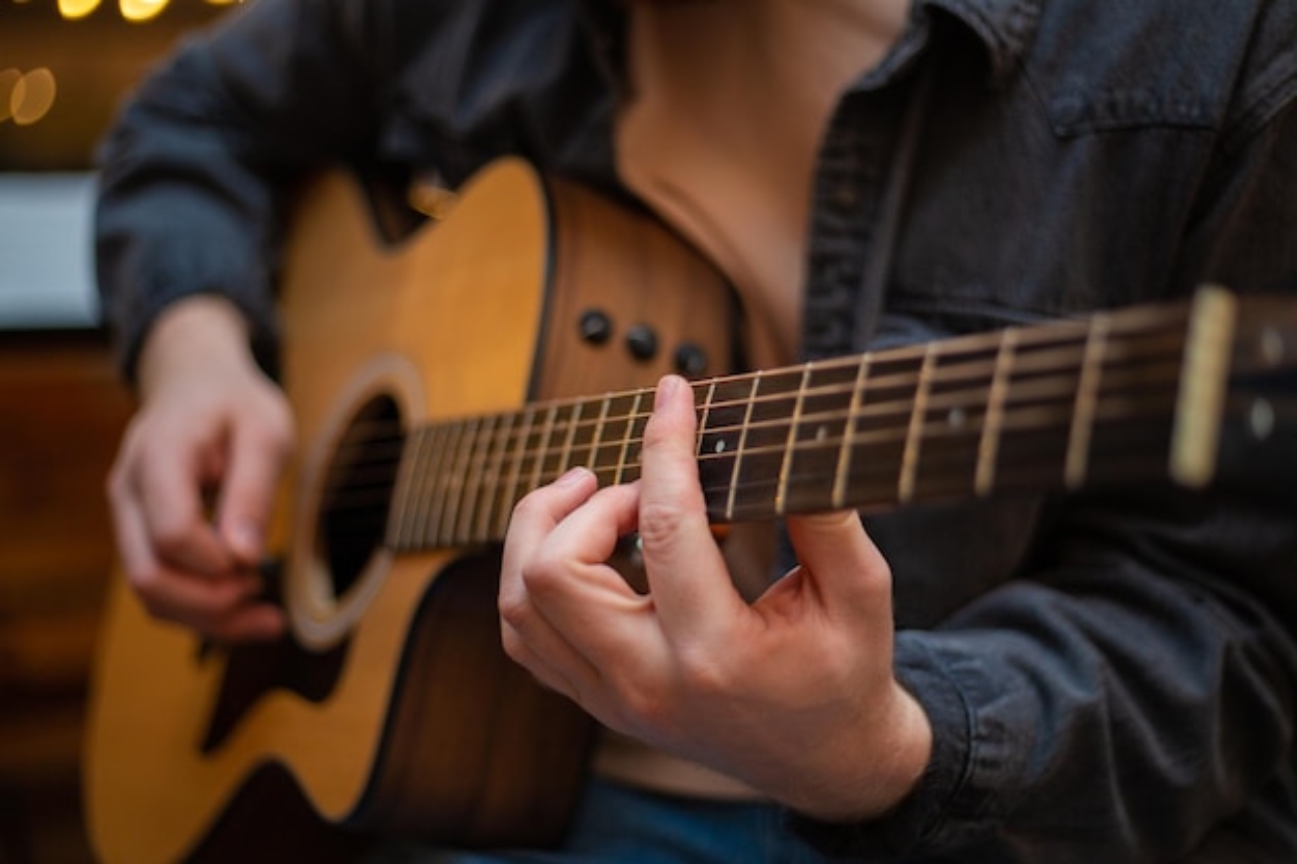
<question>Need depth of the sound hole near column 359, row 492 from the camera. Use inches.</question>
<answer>~43.3 inches</answer>
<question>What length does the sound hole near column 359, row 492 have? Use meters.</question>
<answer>~0.098 meters</answer>
